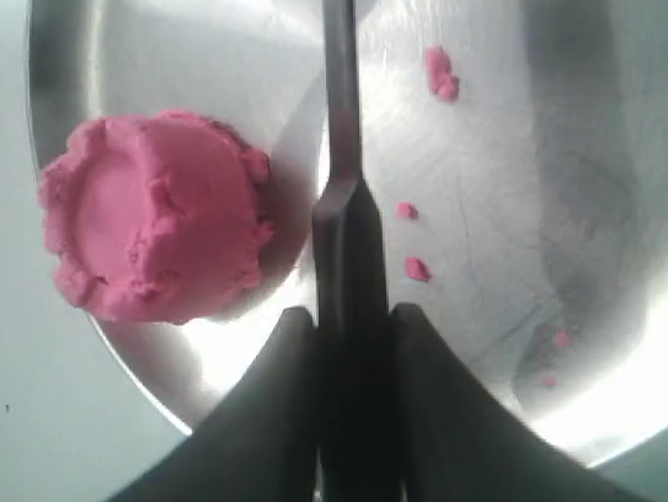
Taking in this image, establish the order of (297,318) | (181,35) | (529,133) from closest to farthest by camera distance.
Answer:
(297,318) → (529,133) → (181,35)

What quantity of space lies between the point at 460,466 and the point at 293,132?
0.134 metres

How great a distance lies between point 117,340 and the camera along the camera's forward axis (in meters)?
0.220

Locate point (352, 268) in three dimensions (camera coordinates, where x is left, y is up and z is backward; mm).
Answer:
(-3, -3, -111)

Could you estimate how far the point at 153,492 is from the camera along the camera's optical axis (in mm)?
66

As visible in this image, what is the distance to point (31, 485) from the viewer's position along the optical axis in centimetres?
25.9

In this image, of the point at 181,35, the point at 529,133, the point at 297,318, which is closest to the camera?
the point at 297,318

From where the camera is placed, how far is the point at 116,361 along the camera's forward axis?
0.755 feet

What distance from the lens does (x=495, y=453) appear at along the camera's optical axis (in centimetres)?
7.2

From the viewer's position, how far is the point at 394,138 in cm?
17.0

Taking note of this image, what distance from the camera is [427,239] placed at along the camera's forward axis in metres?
0.166

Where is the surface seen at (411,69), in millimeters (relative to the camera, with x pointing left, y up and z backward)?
(-22, 51, -167)

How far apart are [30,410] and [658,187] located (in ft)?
0.809

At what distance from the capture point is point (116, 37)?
22.2 centimetres

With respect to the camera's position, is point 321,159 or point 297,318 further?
point 321,159

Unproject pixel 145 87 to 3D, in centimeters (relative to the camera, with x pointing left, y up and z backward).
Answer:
(6.8, 5.9, -21.6)

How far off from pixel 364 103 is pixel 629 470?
11.5 cm

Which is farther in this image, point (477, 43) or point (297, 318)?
point (477, 43)

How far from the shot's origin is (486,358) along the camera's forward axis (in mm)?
159

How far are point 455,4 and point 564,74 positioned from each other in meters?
0.035

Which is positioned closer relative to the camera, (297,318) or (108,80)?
(297,318)

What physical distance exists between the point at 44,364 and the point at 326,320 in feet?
0.610

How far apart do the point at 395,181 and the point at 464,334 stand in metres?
0.046
